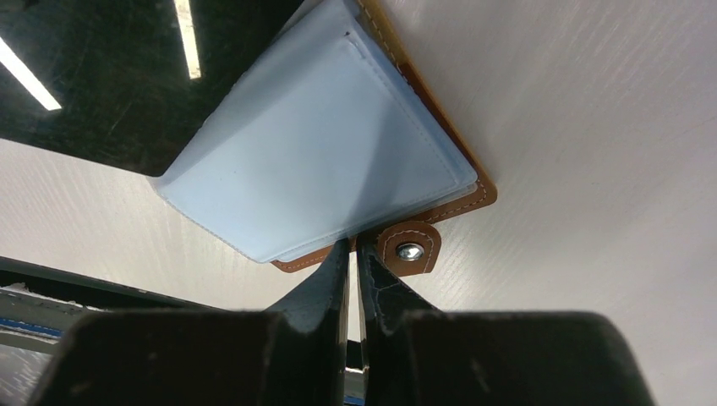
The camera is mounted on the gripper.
Input: How far is the pale pockets seen at <321, 152> from where the fingertips are? A rough figure will do.
Output: Approximately 5 cm
